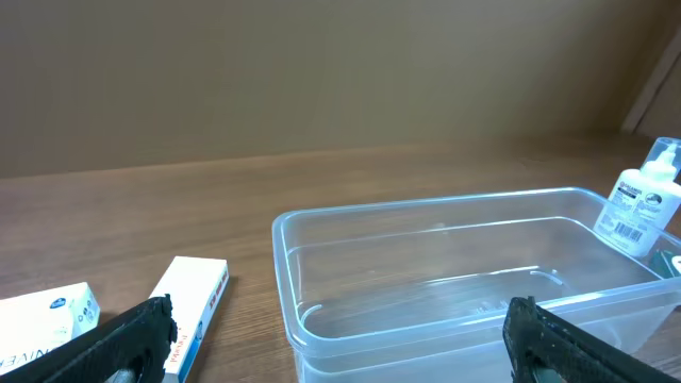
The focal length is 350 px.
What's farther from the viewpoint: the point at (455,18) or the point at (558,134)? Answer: the point at (558,134)
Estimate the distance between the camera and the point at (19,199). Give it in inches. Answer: 17.9 inches
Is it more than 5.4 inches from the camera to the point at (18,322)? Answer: yes
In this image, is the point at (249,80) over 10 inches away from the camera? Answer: yes
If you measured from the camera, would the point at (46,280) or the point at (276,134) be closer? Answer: the point at (46,280)
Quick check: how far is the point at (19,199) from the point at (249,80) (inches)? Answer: 13.8 inches
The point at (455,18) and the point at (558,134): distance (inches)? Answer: 16.5 inches
